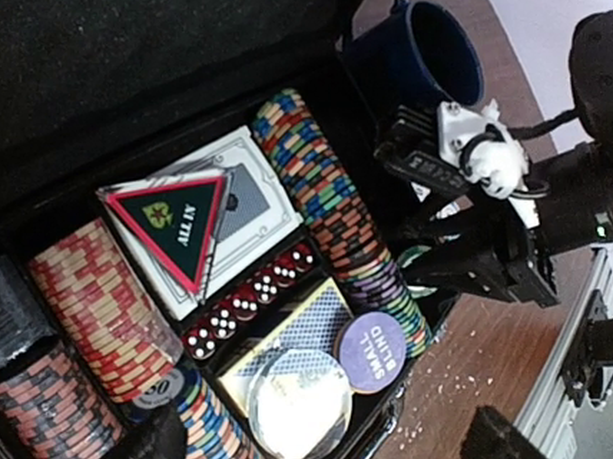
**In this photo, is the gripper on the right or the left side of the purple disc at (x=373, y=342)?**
left

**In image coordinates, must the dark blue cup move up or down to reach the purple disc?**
down

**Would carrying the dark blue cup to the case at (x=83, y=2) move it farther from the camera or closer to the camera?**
closer

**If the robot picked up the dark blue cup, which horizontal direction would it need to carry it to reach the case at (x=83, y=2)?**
left

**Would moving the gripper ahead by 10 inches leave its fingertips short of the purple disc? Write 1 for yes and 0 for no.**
0

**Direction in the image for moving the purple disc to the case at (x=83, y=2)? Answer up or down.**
up

